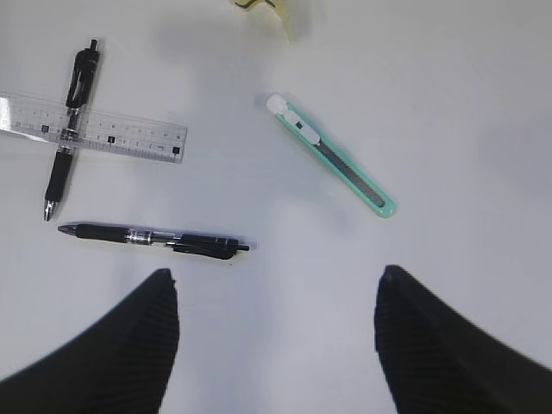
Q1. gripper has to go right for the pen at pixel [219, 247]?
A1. no

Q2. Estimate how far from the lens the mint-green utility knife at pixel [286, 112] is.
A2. 0.321 meters

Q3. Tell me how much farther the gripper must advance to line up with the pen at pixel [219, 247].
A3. 0.173 meters

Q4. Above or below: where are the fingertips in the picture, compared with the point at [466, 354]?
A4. above

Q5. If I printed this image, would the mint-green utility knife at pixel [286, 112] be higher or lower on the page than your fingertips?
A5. higher

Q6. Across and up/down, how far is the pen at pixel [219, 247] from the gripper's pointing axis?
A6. 0.038 meters left / 0.097 meters down

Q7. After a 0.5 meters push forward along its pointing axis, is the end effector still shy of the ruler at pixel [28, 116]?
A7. no

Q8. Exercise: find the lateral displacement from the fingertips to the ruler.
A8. 0.192 meters left

